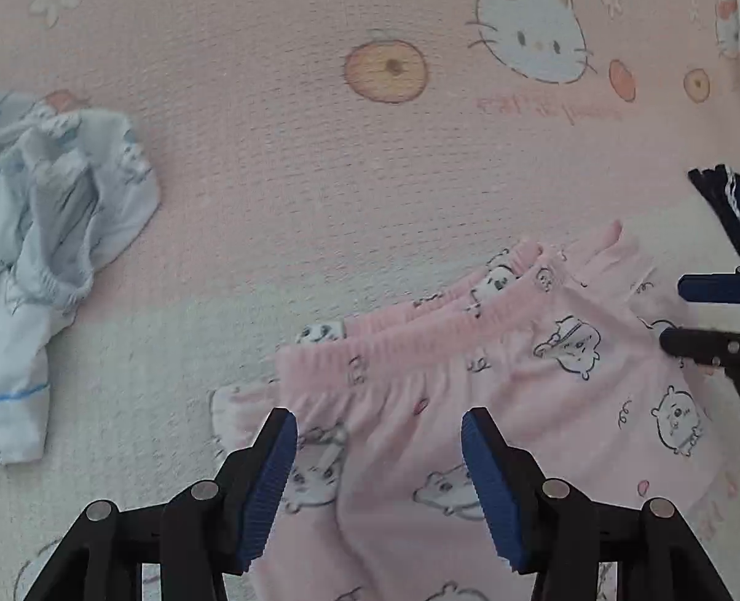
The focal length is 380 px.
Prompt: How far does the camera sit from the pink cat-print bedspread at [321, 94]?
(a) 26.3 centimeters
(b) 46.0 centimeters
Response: (a)

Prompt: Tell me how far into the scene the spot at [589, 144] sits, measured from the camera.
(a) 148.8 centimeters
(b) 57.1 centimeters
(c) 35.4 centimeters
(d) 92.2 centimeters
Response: (c)

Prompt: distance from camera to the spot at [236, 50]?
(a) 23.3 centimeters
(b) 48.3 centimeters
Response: (a)

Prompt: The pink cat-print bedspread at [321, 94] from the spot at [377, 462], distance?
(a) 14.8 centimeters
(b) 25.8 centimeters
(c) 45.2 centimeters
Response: (b)

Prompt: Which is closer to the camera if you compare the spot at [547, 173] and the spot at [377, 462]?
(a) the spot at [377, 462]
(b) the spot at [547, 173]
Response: (a)

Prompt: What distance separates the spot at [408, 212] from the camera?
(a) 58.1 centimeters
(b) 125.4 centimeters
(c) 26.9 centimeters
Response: (c)

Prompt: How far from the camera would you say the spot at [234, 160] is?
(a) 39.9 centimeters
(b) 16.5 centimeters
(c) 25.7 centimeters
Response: (c)

